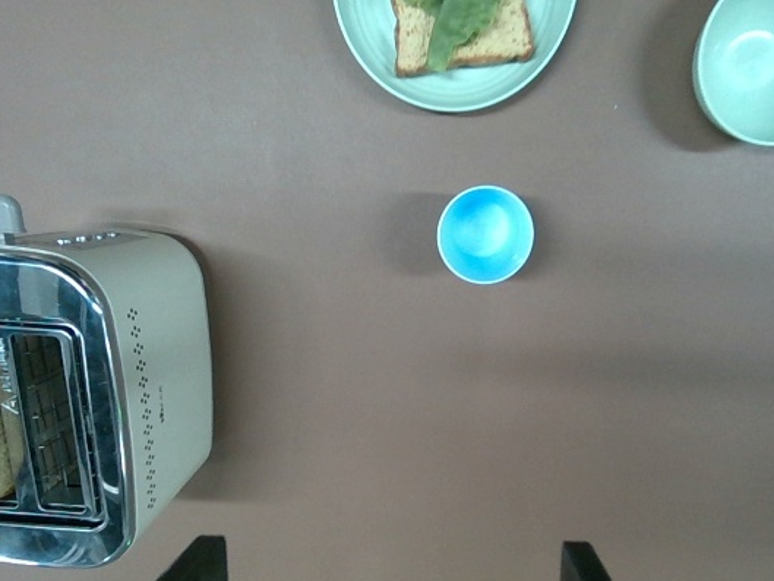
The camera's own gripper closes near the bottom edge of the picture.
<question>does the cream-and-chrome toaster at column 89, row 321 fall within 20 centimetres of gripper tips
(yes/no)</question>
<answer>no</answer>
